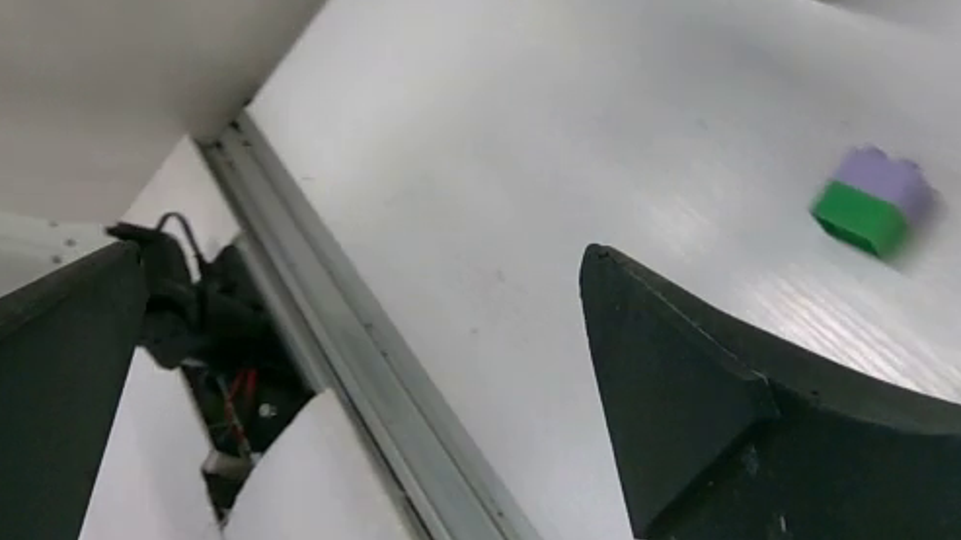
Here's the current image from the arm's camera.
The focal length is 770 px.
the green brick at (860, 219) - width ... 0.024 metres
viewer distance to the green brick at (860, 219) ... 0.352 metres
